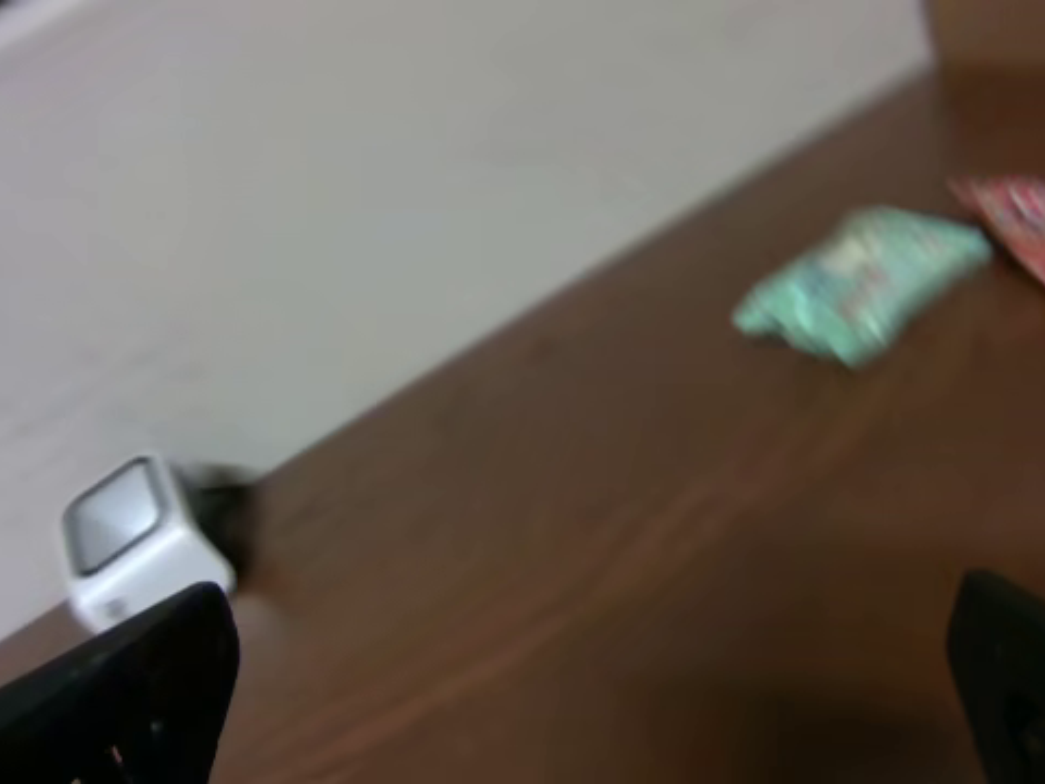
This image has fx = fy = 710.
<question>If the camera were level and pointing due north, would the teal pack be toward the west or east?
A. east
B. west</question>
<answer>A</answer>
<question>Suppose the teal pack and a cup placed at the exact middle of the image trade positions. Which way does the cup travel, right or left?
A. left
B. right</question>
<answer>B</answer>
